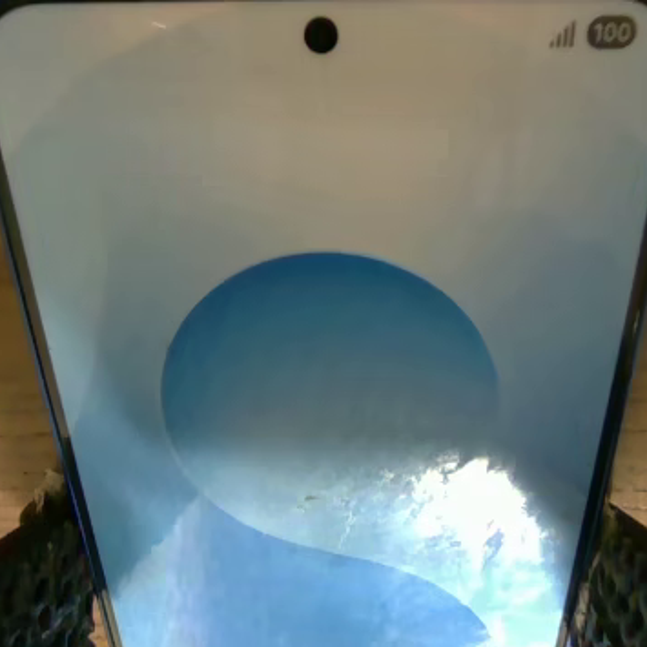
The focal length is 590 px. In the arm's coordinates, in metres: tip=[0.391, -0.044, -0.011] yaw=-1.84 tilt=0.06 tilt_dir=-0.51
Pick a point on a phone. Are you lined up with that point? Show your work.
Phone: at (327, 328)
Going straight down, the gripper lands at: (339, 537)
Offset right in the picture ≈ -0.002 m
Offset up in the picture ≈ 0.040 m
Picture right, in the arm's axes = (cos(yaw), sin(yaw)) = (cos(-1.84), sin(-1.84)) = (-0.266, -0.964)
Picture up, in the arm's axes = (-sin(yaw), cos(yaw)) = (0.964, -0.266)
Move = offset right * picture right + offset up * picture up = -0.002 * (-0.266, -0.964) + 0.040 * (0.964, -0.266) = (0.039, -0.009) m
New position = tip + move = (0.391, -0.044) + (0.039, -0.009) = (0.430, -0.053) m
Distance to move = sqrt(0.039^2 + (-0.009)^2) = 0.040 m
Lined up (within 0.02 m)? 0.040 >= 0.02, so no
